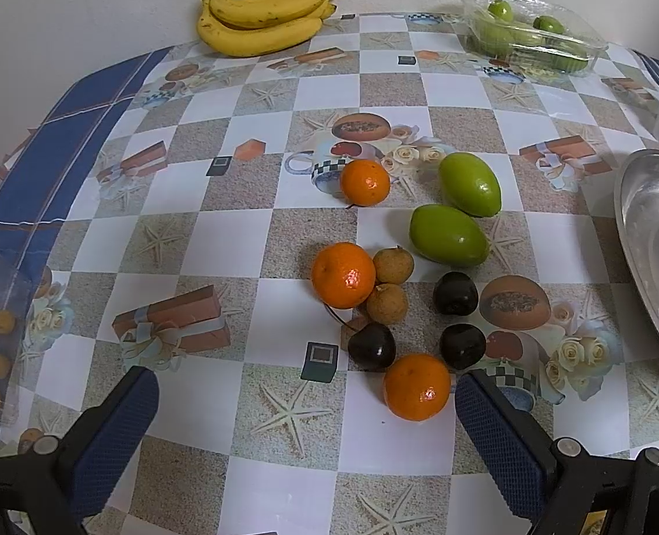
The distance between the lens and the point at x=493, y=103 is 12.2 inches.
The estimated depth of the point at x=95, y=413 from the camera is 2.9 inches.
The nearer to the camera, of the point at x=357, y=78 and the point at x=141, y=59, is the point at x=357, y=78.
